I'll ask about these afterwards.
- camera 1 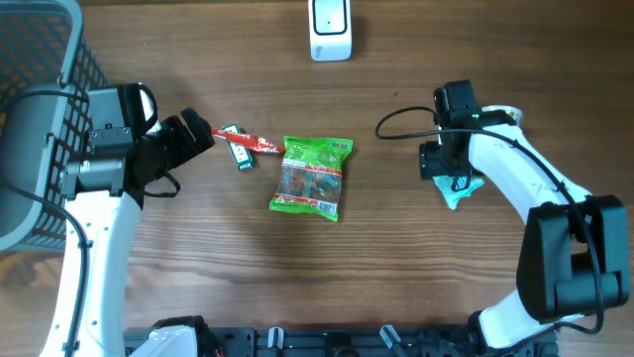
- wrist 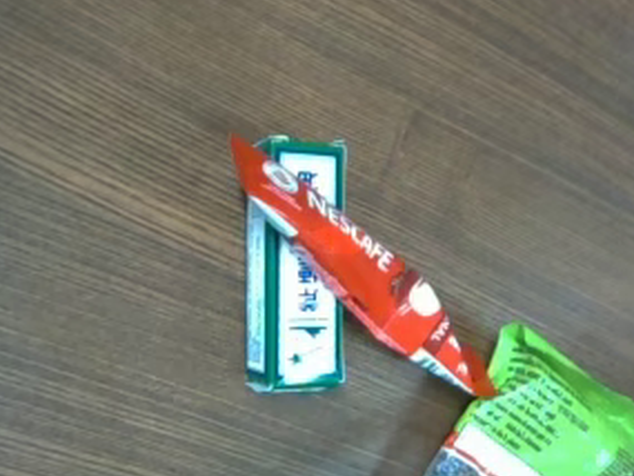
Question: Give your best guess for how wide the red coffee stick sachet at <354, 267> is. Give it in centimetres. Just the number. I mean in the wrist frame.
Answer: 2.8

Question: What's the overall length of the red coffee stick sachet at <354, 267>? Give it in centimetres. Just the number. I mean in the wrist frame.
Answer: 15.3

